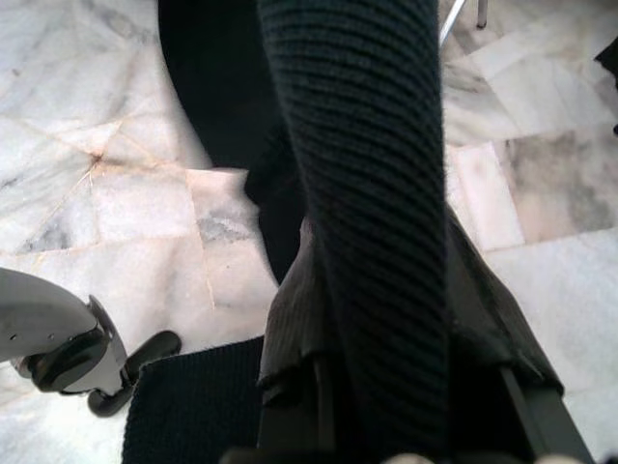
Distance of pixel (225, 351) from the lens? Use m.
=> 0.100 metres
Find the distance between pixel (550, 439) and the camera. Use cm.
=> 6.4 centimetres
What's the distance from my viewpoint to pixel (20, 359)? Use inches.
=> 14.7 inches
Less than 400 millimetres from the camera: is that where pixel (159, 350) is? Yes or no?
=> no
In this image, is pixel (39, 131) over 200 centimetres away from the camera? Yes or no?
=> no
